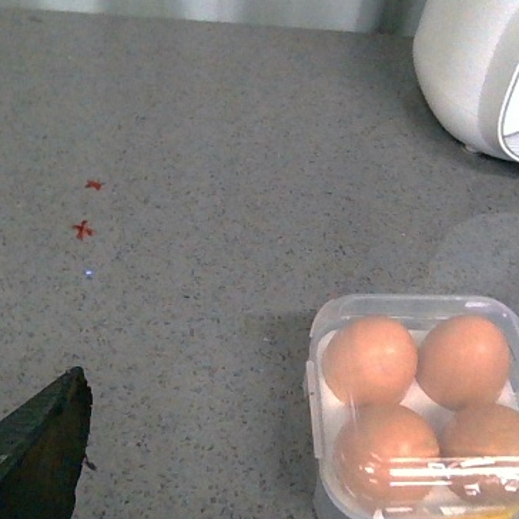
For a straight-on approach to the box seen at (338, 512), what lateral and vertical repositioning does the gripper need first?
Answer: 1.8 cm right and 12.7 cm down.
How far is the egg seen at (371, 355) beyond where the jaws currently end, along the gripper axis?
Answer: Approximately 11.6 cm.
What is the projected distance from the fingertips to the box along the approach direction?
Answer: Approximately 7.0 cm.
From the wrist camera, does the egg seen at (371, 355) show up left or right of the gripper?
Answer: Right.
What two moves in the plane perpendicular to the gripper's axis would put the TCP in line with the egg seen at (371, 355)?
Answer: 3.5 cm right and 8.4 cm down.
